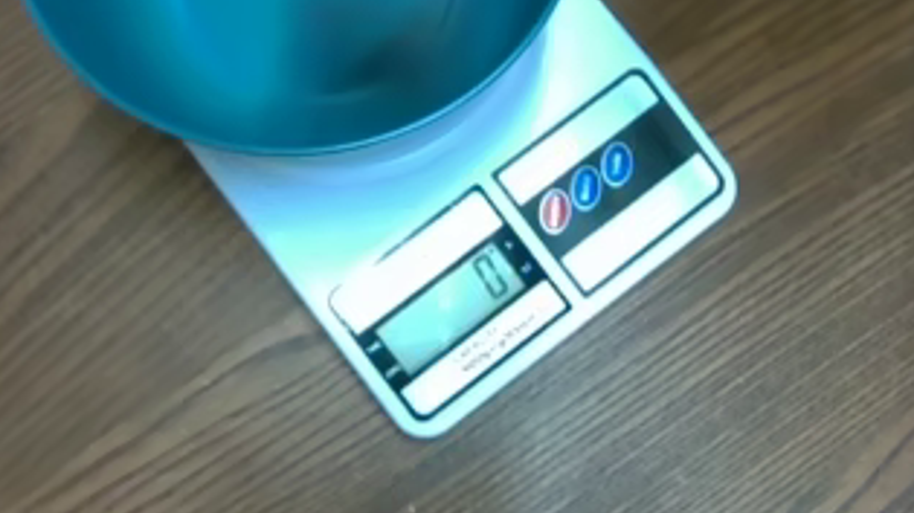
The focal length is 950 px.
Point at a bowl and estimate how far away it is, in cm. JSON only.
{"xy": [277, 47], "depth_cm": 33.0}
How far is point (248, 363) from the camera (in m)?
0.349
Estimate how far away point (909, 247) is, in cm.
36.1
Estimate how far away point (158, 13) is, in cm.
32.2
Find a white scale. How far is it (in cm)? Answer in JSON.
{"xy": [457, 236], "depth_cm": 33.6}
